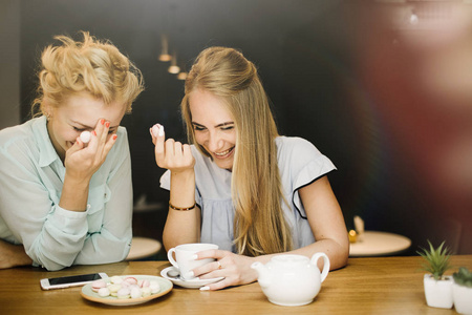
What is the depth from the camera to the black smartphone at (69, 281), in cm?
150.2
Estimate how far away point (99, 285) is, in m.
1.372
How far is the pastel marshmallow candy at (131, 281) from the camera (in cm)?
143.3
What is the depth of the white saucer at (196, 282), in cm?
145.2
